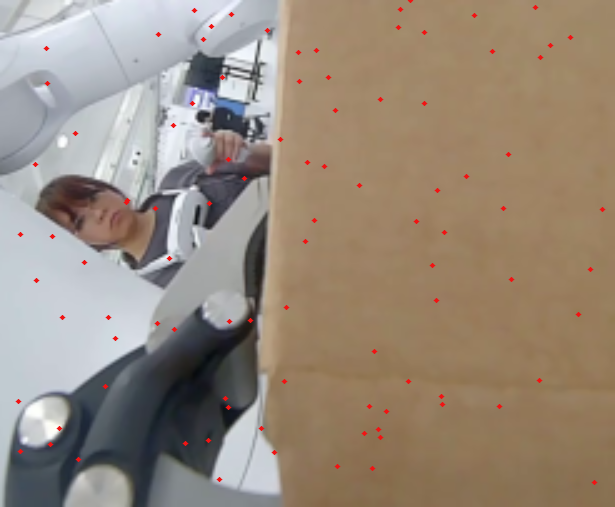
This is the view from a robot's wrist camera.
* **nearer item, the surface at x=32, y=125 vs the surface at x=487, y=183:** the surface at x=487, y=183
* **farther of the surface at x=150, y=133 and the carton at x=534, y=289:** the surface at x=150, y=133
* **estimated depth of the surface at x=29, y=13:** 490cm
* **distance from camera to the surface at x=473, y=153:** 7cm
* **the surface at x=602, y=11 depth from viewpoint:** 8cm
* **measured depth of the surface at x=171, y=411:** 7cm
